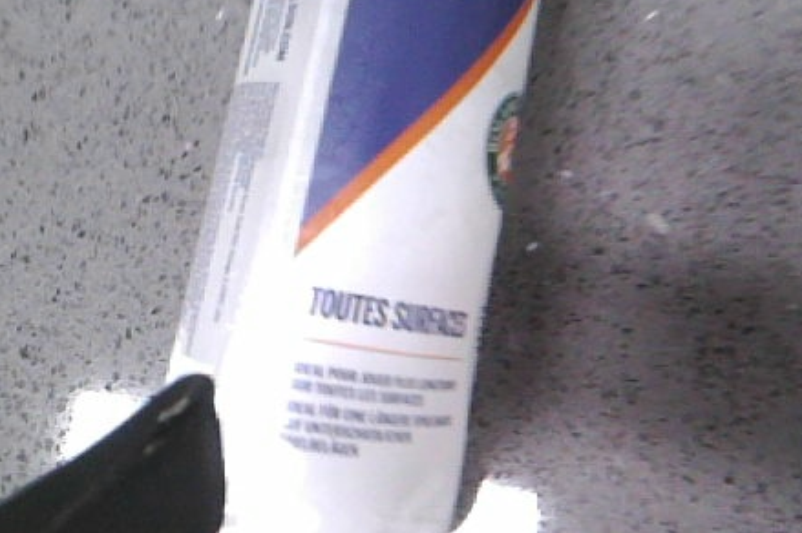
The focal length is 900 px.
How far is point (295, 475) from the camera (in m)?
0.19
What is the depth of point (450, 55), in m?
0.21
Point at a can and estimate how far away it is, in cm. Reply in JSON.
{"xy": [349, 236], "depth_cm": 20.0}
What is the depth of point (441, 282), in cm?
20.9
